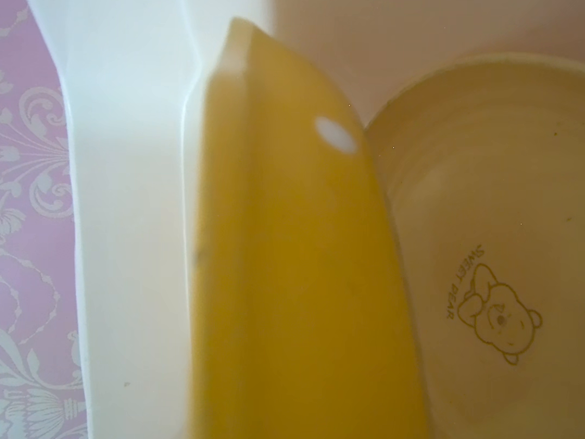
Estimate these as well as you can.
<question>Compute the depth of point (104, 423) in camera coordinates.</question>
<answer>approximately 202 mm</answer>
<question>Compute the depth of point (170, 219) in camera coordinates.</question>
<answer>approximately 191 mm</answer>
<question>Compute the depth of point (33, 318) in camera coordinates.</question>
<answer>approximately 461 mm</answer>
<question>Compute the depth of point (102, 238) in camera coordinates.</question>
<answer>approximately 186 mm</answer>
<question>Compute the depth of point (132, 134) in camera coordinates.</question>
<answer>approximately 173 mm</answer>
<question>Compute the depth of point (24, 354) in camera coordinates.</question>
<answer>approximately 462 mm</answer>
